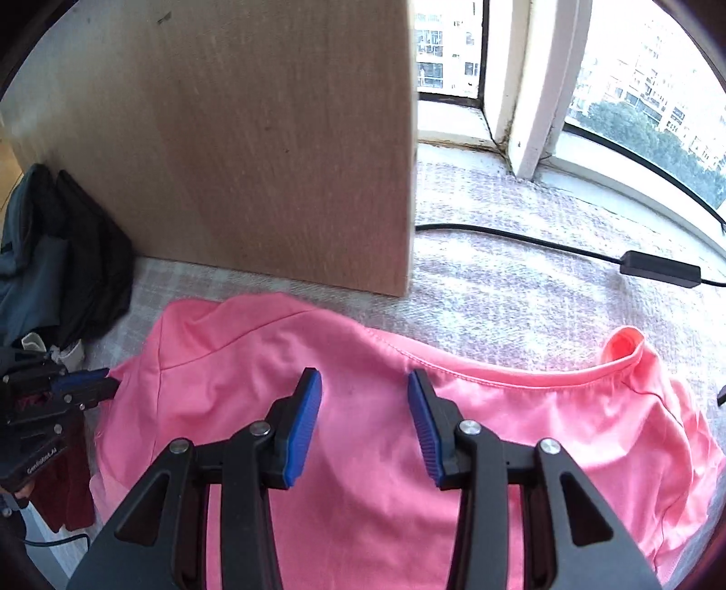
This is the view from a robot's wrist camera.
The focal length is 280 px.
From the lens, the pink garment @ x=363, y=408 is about 11.9 cm away.
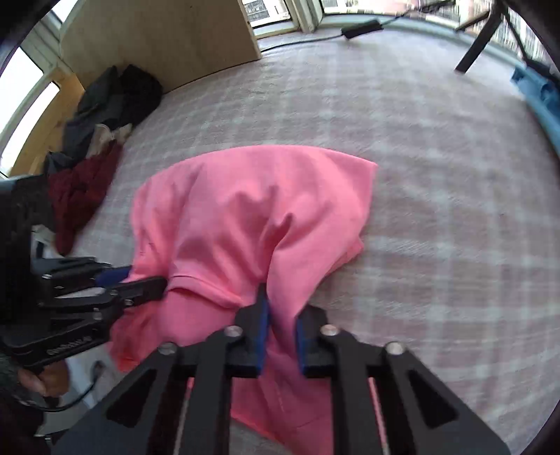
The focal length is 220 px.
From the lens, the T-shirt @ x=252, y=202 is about 11.1 cm away.
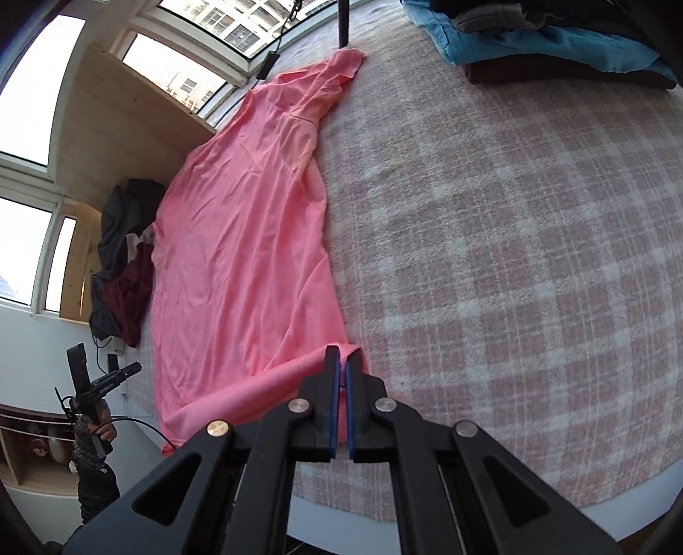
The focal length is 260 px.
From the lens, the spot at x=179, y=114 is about 38.1 cm away.
